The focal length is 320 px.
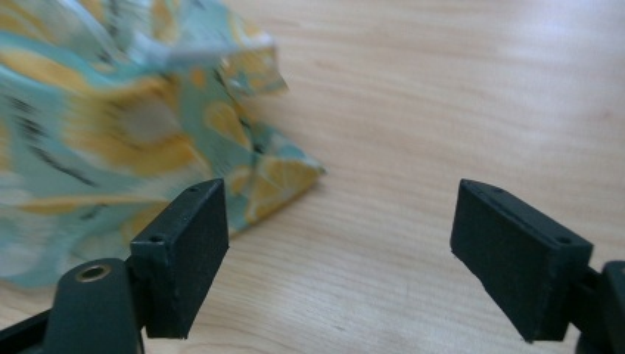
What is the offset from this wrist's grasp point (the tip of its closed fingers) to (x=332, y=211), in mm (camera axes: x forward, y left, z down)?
(74, -3, 11)

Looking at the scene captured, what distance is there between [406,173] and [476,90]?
9.7 cm

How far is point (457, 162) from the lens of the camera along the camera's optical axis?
0.201 metres

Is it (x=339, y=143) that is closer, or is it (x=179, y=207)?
(x=179, y=207)

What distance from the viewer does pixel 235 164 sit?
17.0 cm

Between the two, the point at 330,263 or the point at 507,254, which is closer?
the point at 507,254

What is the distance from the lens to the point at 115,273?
62 millimetres

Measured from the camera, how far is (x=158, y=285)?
66 mm

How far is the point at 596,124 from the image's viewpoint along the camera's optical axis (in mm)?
213

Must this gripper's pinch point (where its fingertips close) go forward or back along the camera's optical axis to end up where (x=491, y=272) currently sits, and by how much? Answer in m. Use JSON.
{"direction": "back", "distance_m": 0.030}

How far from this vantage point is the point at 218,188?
0.094 metres

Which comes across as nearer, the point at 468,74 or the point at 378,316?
the point at 378,316

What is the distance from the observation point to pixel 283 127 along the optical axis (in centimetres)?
22.7

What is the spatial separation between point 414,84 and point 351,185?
4.14 inches

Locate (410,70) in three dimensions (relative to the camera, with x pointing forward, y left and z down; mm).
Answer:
(255, -80, -86)

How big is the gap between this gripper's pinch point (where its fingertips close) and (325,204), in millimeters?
78

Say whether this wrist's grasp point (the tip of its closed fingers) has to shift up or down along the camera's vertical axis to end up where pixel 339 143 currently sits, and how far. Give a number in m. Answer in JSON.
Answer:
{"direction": "up", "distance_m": 0.031}

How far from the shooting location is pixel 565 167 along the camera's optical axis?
195 millimetres

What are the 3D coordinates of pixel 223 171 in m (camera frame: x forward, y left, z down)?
(0.167, 0.046, -0.003)

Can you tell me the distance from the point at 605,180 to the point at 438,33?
172 mm

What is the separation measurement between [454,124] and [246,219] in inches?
6.02

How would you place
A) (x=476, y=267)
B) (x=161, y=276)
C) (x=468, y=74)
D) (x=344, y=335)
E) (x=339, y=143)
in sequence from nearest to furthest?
1. (x=161, y=276)
2. (x=476, y=267)
3. (x=344, y=335)
4. (x=339, y=143)
5. (x=468, y=74)

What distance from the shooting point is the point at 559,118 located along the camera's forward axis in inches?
8.56

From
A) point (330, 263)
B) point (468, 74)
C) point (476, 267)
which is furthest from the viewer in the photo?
point (468, 74)

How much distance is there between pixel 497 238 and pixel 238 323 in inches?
4.88

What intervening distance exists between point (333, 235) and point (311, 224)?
0.014 metres

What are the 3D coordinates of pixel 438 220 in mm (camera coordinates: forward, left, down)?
(179, -72, 24)
